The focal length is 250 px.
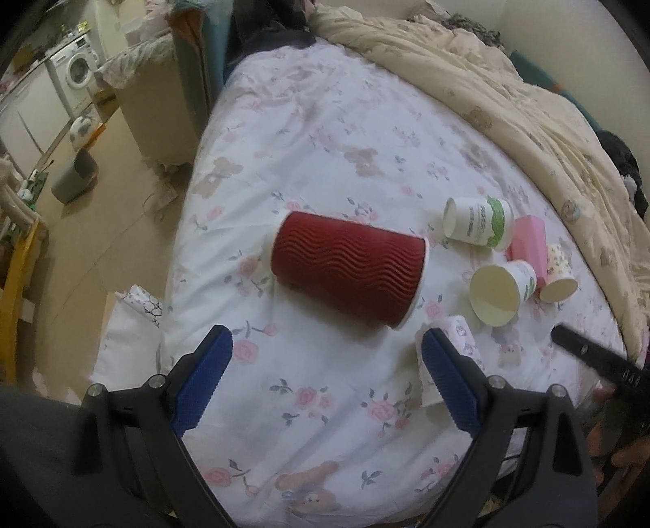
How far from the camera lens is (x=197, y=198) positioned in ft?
0.835

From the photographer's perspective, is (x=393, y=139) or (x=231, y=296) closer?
(x=231, y=296)

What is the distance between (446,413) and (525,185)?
455 mm

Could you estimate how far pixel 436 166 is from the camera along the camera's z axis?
0.363m

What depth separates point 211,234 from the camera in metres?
0.229

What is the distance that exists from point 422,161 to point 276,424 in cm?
39.8

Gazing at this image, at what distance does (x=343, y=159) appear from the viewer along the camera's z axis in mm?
329

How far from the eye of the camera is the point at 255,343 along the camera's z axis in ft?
0.646

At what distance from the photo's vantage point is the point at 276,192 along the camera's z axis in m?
0.283

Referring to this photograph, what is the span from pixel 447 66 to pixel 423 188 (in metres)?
0.430

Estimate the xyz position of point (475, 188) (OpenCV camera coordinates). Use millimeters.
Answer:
(252, -123, 359)

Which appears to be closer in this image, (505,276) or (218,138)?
(505,276)

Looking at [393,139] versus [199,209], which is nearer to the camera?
[199,209]

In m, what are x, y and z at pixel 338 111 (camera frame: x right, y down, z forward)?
(0.021, -0.255, 0.374)

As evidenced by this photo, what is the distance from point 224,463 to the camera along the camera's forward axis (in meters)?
0.137

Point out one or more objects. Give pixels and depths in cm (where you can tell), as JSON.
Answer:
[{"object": "red ribbed paper cup", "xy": [349, 270], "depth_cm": 18.7}, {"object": "beige quilt", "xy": [508, 102], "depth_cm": 43.1}, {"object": "floral bed sheet", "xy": [325, 142], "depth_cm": 33.7}, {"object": "floor", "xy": [102, 203]}]

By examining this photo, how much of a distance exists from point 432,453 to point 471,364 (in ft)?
0.574

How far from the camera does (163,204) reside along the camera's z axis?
2.608 ft
